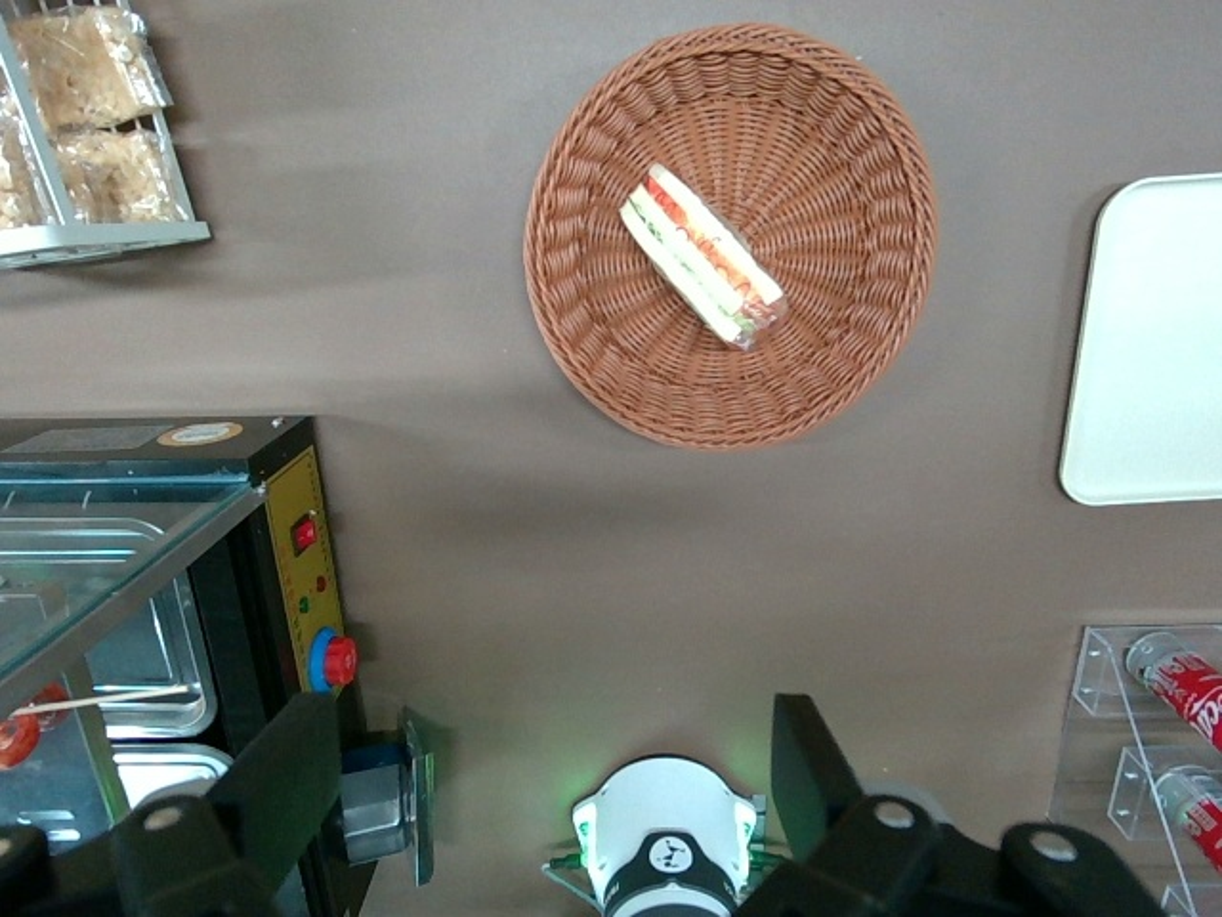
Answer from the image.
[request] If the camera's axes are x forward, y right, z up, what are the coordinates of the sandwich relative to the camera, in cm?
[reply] (49.3, 5.9, 14.2)
